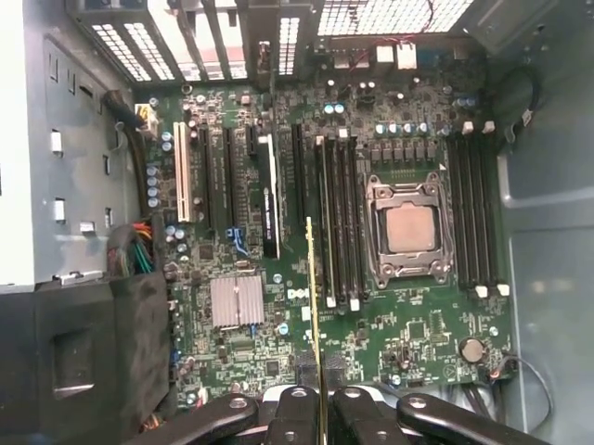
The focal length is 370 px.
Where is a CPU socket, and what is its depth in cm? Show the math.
Pixel: (410, 229)
Edge pixels: (406, 183), (412, 276)
Span in the image = sqrt((412 - 406)^2 + (276 - 183)^2) = 93 px
Actual span: about 8.4 cm
Distance from the camera = focal length * actual span / span in the image = 370 * 8.4 / 93 = 33.4 cm
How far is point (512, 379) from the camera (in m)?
0.34
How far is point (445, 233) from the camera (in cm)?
33.6
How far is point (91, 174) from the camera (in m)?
0.24
